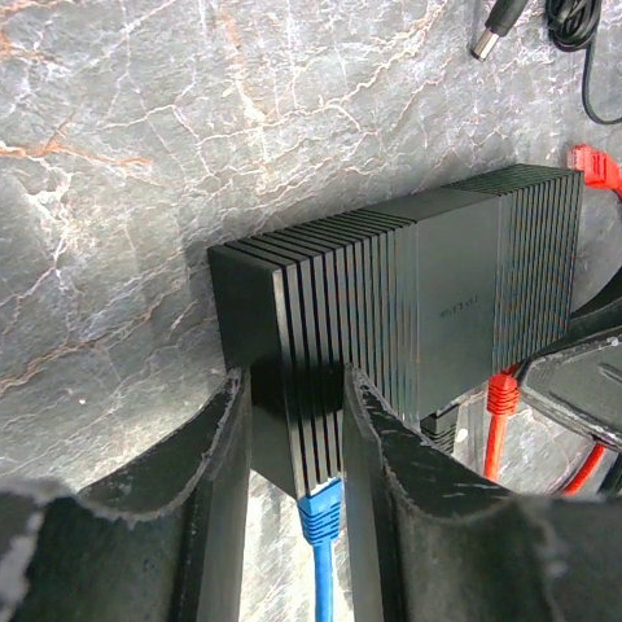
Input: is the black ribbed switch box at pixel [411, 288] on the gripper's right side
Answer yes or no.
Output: Yes
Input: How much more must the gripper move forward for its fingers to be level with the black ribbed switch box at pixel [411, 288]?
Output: 26 mm
